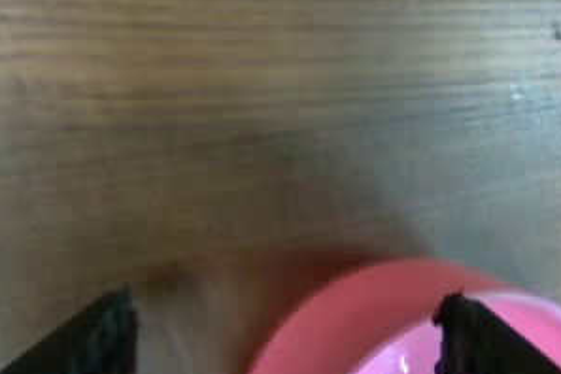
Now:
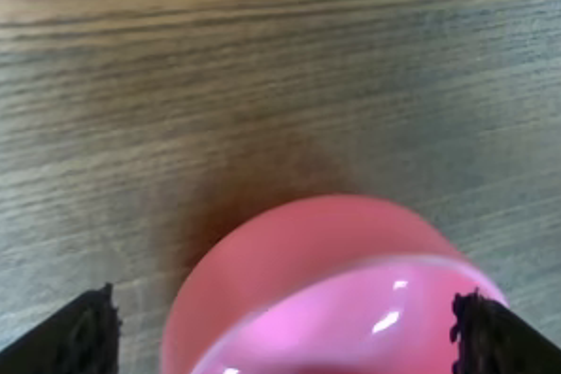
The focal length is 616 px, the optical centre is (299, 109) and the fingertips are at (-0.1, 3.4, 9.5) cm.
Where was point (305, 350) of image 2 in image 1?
out of view
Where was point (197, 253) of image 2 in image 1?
[258, 342]
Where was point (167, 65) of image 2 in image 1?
[260, 148]
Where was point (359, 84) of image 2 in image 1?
[452, 174]
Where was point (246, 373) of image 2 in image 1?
out of view
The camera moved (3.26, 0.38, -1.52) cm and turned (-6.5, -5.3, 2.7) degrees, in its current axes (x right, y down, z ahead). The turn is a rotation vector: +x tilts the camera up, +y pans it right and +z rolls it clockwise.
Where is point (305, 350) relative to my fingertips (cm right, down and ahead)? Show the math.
Same point in image 1: out of view, so can't triangulate
Estimated depth ≈ 15.0 cm
Right of the camera = (x − centre x) × depth / focal length = (305 − 299) × 15.0 / 616 = 0.1 cm
Down from the camera = (y − centre y) × depth / focal length = (350 − 109) × 15.0 / 616 = 5.9 cm
From the fingertips = (right, down, depth) − fingertips = (0.1, 5.9, 15.0) − (-0.1, 3.4, 9.5) = (0.2, 2.5, 5.5) cm
Between the fingers? no
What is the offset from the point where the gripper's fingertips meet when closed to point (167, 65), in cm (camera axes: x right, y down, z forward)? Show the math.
Same point in image 1: (260, 148)
Lens distortion: small
Corrected for the turn = (260, 148) rotated by (6.5, 5.3, -2.7) degrees = (317, 78)
Shift in x = 317 − 167 = 150 px
Pixels from centre = 317 − 299 = 18 px
Depth = (focal length × move right − pixels from centre × move ahead) / shift = (616 × 3.26 − 18 × (-1.52)) / 150 = (2008.16 − (-27.36)) / 150 = 2035.52 / 150 = 13.6 cm
Right of the camera = (x − centre x) × depth / focal length = (167 − 299) × 13.6 / 616 = -2.9 cm
Down from the camera = (y − centre y) × depth / focal length = (65 − 109) × 13.6 / 616 = -1.0 cm
From the fingertips = (right, down, depth) − fingertips = (-2.9, -1.0, 13.6) − (-0.1, 3.4, 9.5) = (-2.8, -4.4, 4.1) cm
Between the fingers? no
